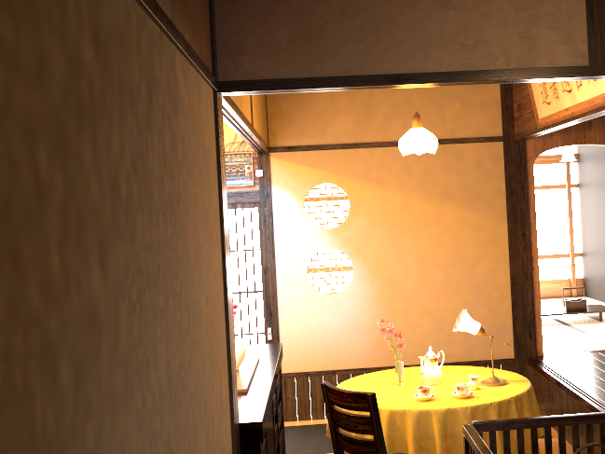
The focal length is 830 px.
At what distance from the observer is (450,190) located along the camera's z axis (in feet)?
24.6

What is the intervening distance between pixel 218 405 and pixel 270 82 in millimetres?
1385

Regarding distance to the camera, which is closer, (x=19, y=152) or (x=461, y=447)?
(x=19, y=152)

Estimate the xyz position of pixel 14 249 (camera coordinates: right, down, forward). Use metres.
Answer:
(-0.39, 0.03, 1.16)

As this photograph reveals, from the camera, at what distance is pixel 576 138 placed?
294 inches

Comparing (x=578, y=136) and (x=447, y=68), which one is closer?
(x=447, y=68)

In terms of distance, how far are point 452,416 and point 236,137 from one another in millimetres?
3601

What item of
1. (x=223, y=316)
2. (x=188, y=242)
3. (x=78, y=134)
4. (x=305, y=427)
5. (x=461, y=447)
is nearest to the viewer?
(x=78, y=134)

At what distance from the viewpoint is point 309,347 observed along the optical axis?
24.8ft

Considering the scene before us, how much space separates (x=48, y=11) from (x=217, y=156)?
220 cm

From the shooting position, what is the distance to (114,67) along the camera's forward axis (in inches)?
70.0

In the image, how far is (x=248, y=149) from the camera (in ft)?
24.7

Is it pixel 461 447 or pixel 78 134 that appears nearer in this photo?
pixel 78 134

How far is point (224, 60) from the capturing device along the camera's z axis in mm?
3627

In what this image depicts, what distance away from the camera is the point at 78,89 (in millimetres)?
1502

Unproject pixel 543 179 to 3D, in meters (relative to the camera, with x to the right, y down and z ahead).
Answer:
(4.73, -0.93, 15.89)

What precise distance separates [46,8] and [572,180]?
51.4 feet

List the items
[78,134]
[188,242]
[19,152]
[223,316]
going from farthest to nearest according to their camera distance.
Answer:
[223,316] > [188,242] > [78,134] > [19,152]

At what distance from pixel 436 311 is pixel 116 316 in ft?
19.9

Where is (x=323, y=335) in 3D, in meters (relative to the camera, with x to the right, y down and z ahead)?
(0.19, 0.98, 7.54)

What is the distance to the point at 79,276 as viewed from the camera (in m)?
1.45

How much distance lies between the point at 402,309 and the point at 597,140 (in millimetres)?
2396

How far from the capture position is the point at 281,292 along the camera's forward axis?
7.54 metres
